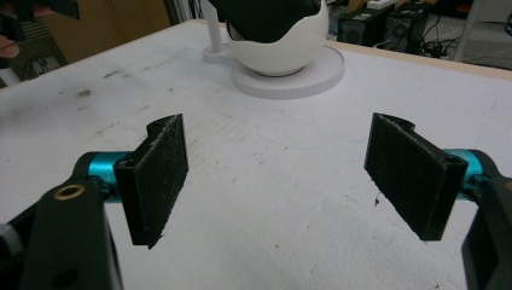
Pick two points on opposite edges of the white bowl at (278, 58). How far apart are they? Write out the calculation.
True span ≈ 12.0 cm
Edge pixels: (235, 57), (327, 31)
Apparent span = √((327 − 235)² + (57 − 31)²) = 96 px
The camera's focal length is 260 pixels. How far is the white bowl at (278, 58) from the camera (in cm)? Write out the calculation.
Depth = focal length × true span / apparent span = 260 × 12.0 / 96 = 32.5 cm
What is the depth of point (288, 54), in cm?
31.5
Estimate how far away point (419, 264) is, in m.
0.165
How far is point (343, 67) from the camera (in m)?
0.362
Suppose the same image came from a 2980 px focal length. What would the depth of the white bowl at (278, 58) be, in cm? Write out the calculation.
Depth = focal length × true span / apparent span = 2980 × 12.0 / 96 = 372.5 cm
